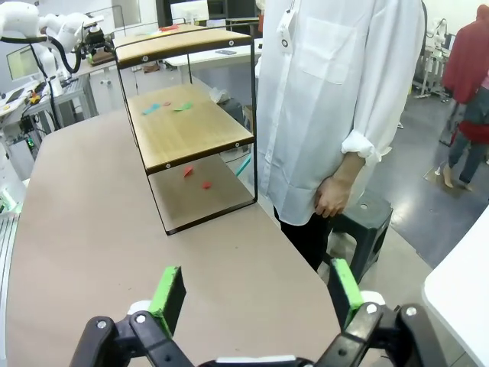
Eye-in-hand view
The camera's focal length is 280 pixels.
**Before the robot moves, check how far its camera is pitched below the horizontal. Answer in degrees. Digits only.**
39

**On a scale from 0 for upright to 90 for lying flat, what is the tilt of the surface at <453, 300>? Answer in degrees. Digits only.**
89

